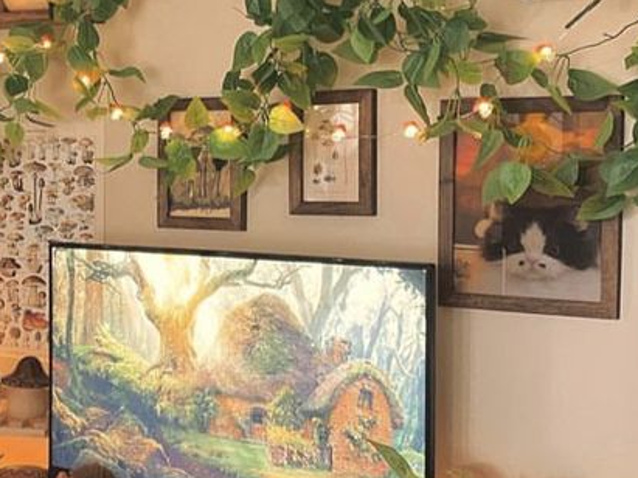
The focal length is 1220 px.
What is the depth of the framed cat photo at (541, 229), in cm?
195.5
